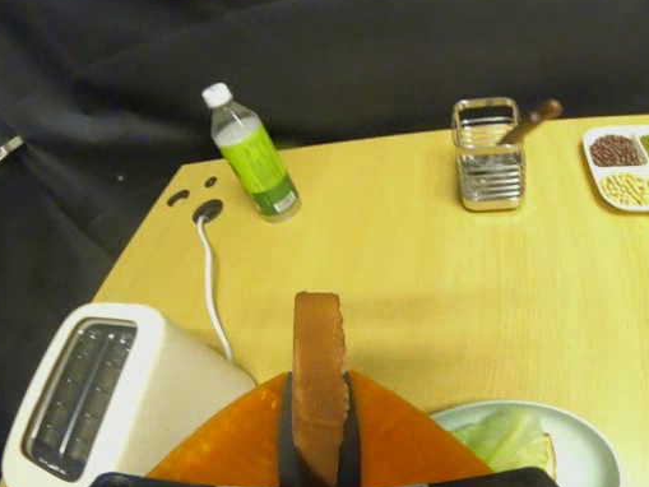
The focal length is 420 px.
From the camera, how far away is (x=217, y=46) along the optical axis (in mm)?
576

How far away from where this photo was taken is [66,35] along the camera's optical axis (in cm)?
56.4

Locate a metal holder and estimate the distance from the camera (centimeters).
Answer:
[490,159], 42.7 centimeters

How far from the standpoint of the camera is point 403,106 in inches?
24.23

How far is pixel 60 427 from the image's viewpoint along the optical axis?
222 millimetres

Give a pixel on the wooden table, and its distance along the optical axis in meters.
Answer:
(517, 300), 0.365 meters

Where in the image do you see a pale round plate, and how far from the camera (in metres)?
(587, 463), 0.224 metres

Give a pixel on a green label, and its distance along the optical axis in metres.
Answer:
[255, 159], 0.498 metres

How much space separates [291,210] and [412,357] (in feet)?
0.970

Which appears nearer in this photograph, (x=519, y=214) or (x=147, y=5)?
(x=519, y=214)

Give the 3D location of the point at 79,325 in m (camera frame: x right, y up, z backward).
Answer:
(-0.193, -0.078, -0.286)

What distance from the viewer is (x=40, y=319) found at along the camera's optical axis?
0.735 m

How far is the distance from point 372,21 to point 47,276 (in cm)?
84.3

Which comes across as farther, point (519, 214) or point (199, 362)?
point (519, 214)

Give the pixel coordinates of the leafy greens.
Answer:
[504,437]

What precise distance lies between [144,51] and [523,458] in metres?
0.795

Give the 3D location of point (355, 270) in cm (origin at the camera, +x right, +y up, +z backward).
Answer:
(3.4, -3.5, -46.3)

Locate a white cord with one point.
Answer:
[209,272]

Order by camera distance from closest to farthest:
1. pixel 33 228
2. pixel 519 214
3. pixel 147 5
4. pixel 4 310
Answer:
pixel 519 214 → pixel 147 5 → pixel 4 310 → pixel 33 228

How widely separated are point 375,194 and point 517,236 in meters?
0.205

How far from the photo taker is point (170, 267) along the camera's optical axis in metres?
0.578

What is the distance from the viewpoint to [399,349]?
1.223 ft

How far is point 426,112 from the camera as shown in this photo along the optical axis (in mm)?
615
